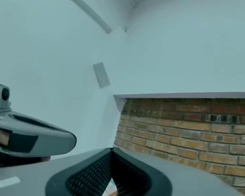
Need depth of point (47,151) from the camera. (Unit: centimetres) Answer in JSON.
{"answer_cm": 9}
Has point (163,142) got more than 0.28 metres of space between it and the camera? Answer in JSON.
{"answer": true}
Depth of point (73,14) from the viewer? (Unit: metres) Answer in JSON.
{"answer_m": 0.77}
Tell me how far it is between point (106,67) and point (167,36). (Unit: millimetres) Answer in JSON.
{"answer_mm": 602}
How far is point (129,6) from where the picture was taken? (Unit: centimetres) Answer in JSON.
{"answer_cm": 131}
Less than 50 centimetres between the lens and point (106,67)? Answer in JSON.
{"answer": false}
